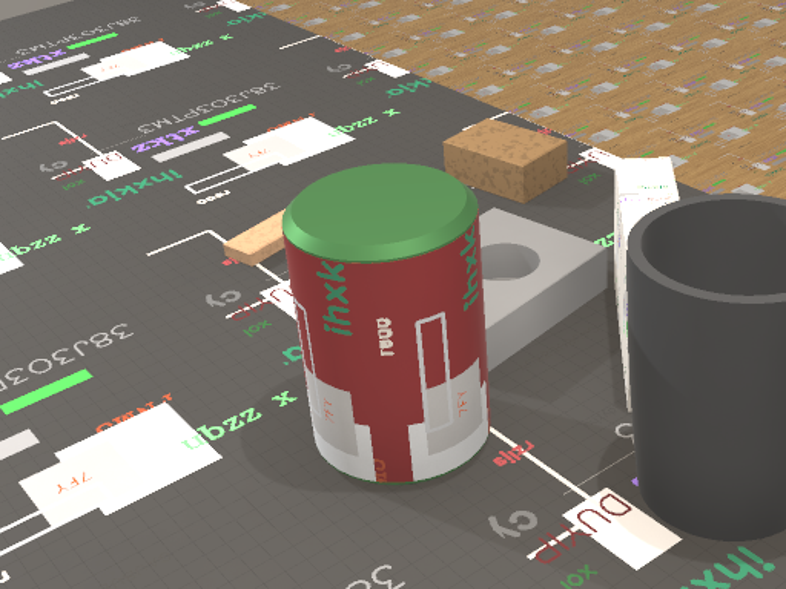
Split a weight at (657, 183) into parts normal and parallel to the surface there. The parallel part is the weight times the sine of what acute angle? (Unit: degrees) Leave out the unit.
0
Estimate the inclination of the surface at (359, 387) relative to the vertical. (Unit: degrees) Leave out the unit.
0
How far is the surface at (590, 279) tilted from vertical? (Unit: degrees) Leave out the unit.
0
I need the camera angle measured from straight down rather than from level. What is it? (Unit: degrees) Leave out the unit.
59
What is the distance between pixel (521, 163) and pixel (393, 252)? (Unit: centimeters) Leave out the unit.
25.7
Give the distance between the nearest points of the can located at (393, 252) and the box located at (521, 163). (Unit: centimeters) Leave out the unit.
17.2
